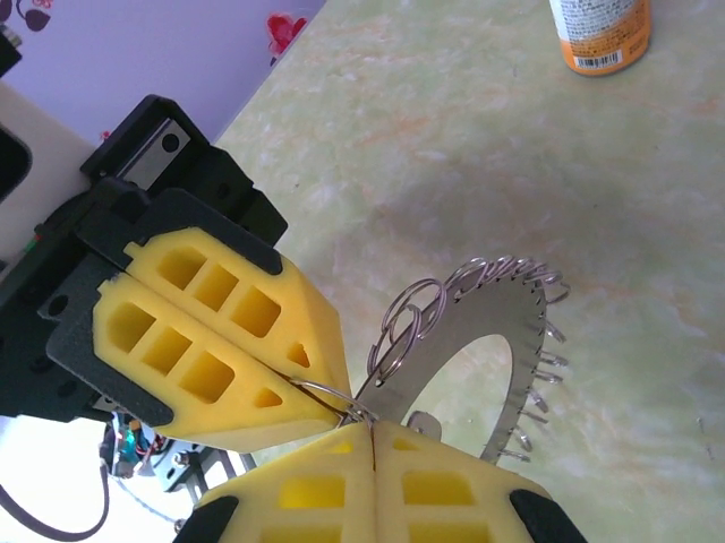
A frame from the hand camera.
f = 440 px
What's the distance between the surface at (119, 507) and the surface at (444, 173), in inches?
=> ~16.4 inches.
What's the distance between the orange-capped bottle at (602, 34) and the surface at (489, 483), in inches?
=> ~11.5 inches.
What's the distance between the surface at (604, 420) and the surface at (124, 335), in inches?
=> ~8.9 inches.
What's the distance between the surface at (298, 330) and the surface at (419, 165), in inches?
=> ~10.9 inches.
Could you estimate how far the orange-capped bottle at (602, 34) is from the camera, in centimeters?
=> ~26.4 centimeters.
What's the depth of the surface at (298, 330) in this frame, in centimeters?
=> ~10.6 centimeters.
